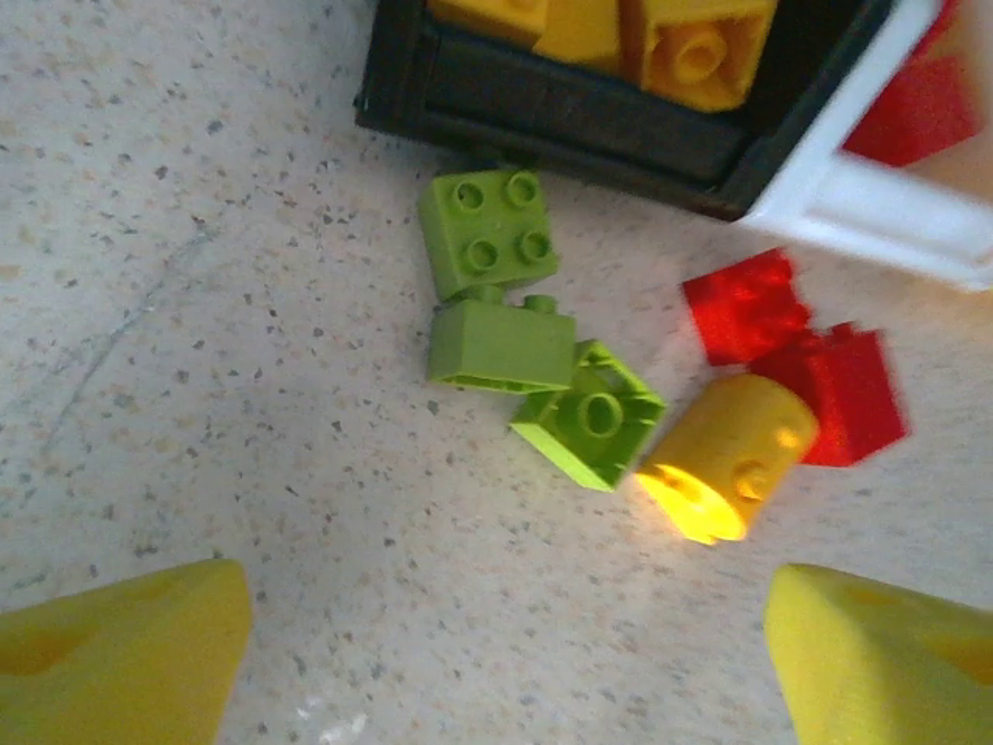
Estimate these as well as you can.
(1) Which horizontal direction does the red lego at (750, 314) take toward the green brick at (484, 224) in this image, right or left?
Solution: Left
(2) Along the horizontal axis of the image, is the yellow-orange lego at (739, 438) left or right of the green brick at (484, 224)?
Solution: Right
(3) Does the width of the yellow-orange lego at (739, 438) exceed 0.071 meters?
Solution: No
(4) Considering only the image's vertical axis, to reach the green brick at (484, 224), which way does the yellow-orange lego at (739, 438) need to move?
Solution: Up
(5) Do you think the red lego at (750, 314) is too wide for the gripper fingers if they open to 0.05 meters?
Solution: No
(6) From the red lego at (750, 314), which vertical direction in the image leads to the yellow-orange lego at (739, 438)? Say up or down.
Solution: Down
